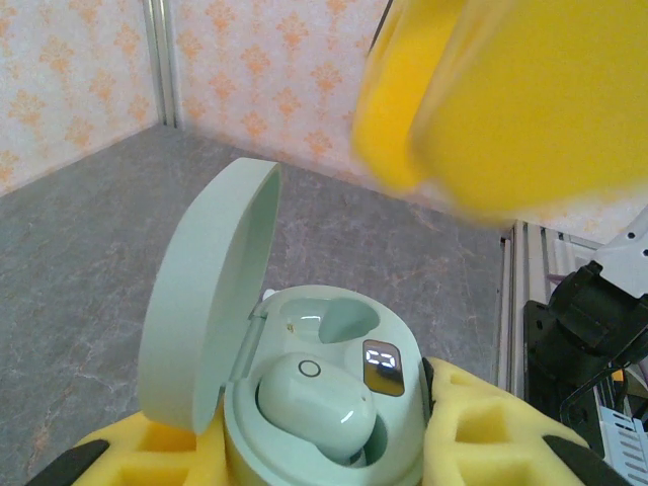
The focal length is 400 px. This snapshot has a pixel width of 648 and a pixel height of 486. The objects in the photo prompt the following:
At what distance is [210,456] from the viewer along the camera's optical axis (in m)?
0.059

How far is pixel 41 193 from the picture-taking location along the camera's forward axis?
1.943 feet

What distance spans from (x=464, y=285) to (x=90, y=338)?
0.464 metres

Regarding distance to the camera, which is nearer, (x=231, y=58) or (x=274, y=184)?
(x=274, y=184)

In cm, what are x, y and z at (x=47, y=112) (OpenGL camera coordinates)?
(-42.6, 20.5, -61.7)

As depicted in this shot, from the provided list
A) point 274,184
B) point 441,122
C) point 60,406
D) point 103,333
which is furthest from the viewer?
point 103,333

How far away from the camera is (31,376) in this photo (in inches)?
14.69

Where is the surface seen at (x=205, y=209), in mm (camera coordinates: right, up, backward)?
(-18, 6, -63)

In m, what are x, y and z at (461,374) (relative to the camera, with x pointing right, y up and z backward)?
(0.029, -0.027, -0.082)

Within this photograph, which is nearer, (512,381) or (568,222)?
(512,381)

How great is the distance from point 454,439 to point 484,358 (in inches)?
17.41

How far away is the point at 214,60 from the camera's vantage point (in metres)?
0.757

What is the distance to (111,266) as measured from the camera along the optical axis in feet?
1.623

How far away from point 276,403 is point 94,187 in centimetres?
66.3

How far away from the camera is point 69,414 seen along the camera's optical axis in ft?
1.148

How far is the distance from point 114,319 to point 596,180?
18.68 inches

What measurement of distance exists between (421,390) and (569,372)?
1.387 feet

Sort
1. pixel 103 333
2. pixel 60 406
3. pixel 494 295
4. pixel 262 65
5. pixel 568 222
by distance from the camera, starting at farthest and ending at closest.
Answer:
pixel 262 65, pixel 568 222, pixel 494 295, pixel 103 333, pixel 60 406

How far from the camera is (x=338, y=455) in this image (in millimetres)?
65

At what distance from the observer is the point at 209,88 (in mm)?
797

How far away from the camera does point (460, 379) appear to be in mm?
81

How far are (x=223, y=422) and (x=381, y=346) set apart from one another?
3.7 cm
